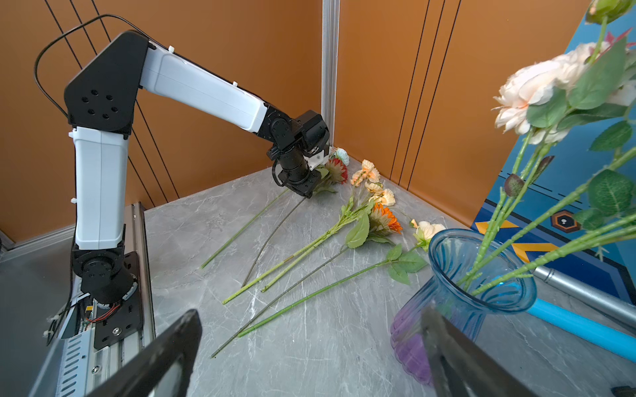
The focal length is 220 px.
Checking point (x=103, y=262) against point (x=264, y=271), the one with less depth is point (x=103, y=262).
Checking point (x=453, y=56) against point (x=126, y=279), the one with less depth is point (x=126, y=279).
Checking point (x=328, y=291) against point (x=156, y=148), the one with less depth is point (x=328, y=291).
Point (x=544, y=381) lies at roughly 34.3 cm from the camera.
